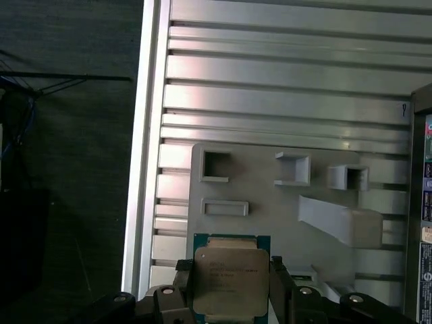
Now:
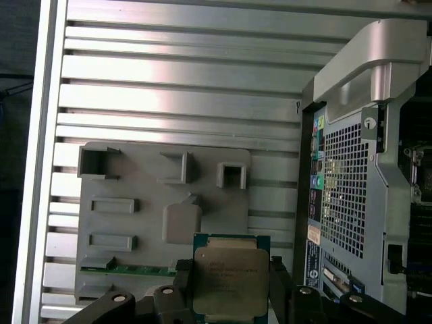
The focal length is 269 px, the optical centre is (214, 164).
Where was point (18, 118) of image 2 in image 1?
[49, 117]
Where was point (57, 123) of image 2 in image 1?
[161, 124]
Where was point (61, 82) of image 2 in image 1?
[165, 82]
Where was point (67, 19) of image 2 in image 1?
[170, 19]
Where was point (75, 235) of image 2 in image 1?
[183, 238]
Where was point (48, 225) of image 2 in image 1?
[153, 227]
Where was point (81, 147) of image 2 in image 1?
[203, 149]
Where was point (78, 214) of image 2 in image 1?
[186, 217]
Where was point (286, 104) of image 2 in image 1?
[392, 106]
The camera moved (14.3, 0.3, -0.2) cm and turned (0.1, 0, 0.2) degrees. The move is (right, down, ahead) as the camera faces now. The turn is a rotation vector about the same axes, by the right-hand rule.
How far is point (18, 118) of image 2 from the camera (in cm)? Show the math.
Match in image 1: (49, 117)
Lens distortion: small
With the camera's turn undone = (49, 117) rotated by (-0.1, 0, -0.2) degrees = (49, 118)
Shift in x = 49 - 18 = 31 px
Pixels from centre = 49 - 214 = -165 px
Depth = (focal length · move right - pixels from centre · move ahead) / shift = (269 · 14.3 - (-165) · (-0.2)) / 31 = (3846.7 - 33) / 31 = 3813.7 / 31 = 123.0 cm
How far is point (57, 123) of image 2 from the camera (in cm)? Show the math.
Match in image 1: (161, 124)
Lens distortion: small
With the camera's turn undone = (161, 124) rotated by (-0.1, 0, -0.2) degrees = (161, 125)
Shift in x = 161 - 57 = 104 px
Pixels from centre = 161 - 214 = -53 px
Depth = (focal length · move right - pixels from centre · move ahead) / shift = (269 · 14.3 - (-53) · (-0.2)) / 104 = (3846.7 - 10.6) / 104 = 3836.1 / 104 = 36.9 cm
